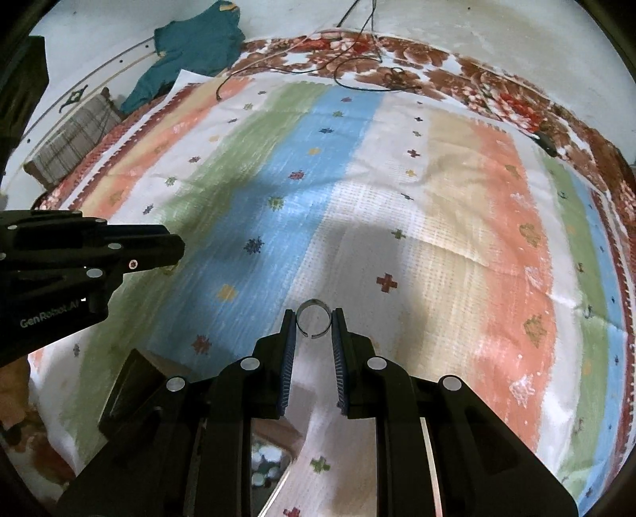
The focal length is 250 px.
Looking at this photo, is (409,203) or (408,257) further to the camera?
(409,203)

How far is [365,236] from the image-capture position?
9.69 inches

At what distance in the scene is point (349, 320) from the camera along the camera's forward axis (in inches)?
8.15

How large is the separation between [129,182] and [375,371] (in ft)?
1.571

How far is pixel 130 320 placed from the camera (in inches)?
8.10

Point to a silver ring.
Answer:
[315,323]

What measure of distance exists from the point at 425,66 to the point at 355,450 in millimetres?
835

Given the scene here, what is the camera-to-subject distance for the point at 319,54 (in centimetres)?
54.8

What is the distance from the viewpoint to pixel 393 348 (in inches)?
7.56

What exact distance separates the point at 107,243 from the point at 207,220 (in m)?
0.202

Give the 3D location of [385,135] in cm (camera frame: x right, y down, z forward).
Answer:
(10.8, -19.7, 34.3)

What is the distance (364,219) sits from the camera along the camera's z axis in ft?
0.842

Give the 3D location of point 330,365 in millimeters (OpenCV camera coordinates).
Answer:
(11, 87, 190)

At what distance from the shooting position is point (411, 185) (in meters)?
0.281

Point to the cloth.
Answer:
[437,199]

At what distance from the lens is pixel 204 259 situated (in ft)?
0.810

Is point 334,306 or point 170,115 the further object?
point 170,115

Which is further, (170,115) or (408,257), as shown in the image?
(170,115)

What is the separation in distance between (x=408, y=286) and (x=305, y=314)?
0.098 m
